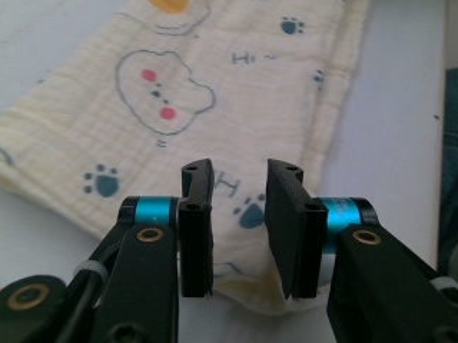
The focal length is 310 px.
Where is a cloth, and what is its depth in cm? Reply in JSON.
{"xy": [203, 79], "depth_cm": 18.6}
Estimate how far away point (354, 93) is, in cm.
18.2
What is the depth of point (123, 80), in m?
0.18
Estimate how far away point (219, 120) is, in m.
0.17
